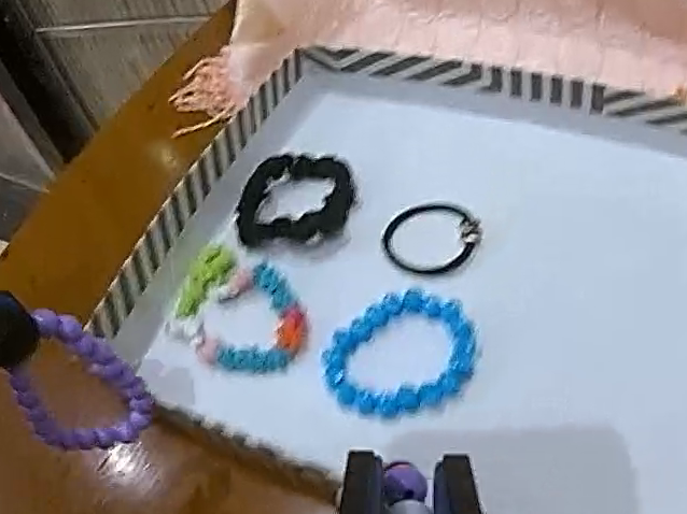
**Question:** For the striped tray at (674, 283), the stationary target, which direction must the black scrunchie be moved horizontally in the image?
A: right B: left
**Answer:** A

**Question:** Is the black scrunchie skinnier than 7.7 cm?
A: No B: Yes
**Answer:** B

